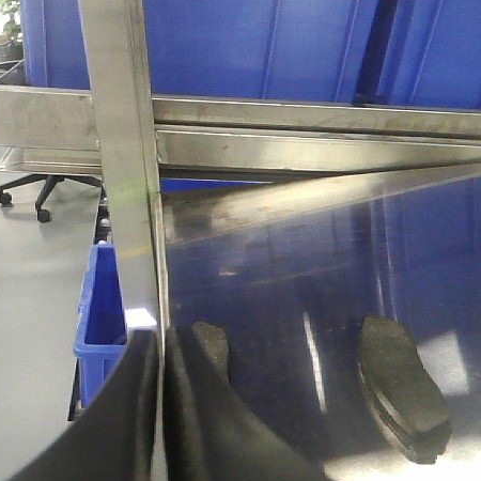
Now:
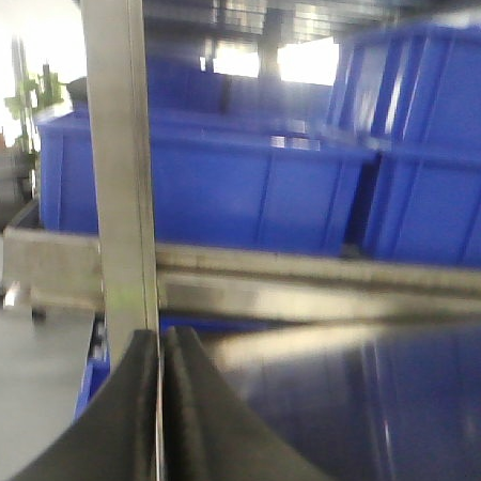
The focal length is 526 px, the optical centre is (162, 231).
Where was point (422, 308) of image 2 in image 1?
[439, 153]
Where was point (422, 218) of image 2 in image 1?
[443, 59]
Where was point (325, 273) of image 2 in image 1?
[336, 122]
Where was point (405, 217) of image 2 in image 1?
[425, 58]
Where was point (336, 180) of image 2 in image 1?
[350, 20]
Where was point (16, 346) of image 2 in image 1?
[23, 244]
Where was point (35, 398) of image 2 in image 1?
[46, 290]
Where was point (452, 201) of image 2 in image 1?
[477, 37]
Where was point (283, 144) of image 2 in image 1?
out of view
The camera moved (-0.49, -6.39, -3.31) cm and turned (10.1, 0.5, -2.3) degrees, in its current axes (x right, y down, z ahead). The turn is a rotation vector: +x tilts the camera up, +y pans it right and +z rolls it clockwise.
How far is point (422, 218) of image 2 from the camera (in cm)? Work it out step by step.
Match in image 1: (443, 59)
Lens distortion: small
With the camera's turn undone = (443, 59) rotated by (-10.1, -0.5, 2.3) degrees = (431, 168)
Shift in y = 168 - 218 = -50 px
Pixels from centre = 168 - 231 = -63 px
Depth = (focal length × move down - pixels from centre × move ahead) / shift = (526 × (-6.39) - (-63) × (-3.31)) / (-50) = (-3361.14 - 208.53) / (-50) = -3569.67 / (-50) = 71.4 cm
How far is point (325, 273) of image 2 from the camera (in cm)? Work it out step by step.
Match in image 1: (336, 122)
Lens distortion: small
With the camera's turn undone = (336, 122) rotated by (-10.1, -0.5, 2.3) degrees = (330, 223)
Shift in y = 223 - 273 = -50 px
Pixels from centre = 223 - 231 = -8 px
Depth = (focal length × move down - pixels from centre × move ahead) / shift = (526 × (-6.39) - (-8) × (-3.31)) / (-50) = (-3361.14 - 26.48) / (-50) = -3387.62 / (-50) = 67.8 cm
